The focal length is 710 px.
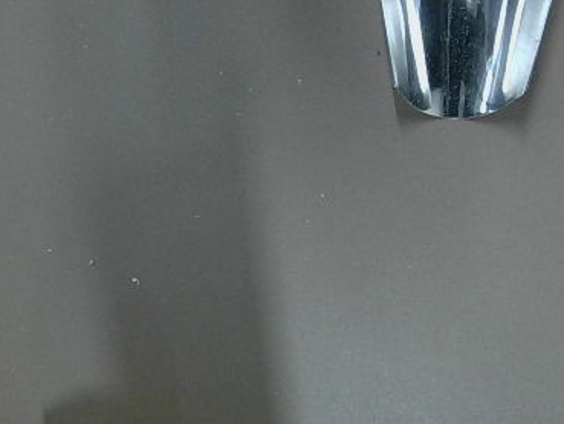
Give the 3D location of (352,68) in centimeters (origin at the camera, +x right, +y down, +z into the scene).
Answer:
(3.8, -7.8, 38.2)

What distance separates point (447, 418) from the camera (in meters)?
0.383

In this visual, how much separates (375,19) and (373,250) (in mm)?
126

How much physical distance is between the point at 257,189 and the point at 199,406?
125 millimetres

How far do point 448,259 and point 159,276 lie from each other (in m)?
0.160

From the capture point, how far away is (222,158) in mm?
394

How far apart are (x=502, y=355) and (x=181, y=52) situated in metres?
0.242

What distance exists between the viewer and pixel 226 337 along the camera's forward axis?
1.307ft

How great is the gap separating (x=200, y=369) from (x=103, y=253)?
0.085m

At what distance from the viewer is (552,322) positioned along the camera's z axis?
1.223 ft

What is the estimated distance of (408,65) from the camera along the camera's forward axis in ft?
1.204

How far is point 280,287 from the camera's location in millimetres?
393

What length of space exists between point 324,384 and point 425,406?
2.22 inches

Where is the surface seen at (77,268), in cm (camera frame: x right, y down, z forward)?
(-11.4, 3.1, 40.9)

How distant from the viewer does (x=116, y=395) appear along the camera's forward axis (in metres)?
0.409

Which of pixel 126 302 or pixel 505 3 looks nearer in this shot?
pixel 505 3

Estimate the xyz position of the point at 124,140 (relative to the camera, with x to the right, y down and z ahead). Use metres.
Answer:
(-0.087, -0.040, 0.402)

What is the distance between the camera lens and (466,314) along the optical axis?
37.9cm

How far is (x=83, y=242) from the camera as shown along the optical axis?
408 mm

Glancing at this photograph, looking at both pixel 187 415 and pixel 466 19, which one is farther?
pixel 187 415

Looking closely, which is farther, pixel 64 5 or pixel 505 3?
pixel 64 5
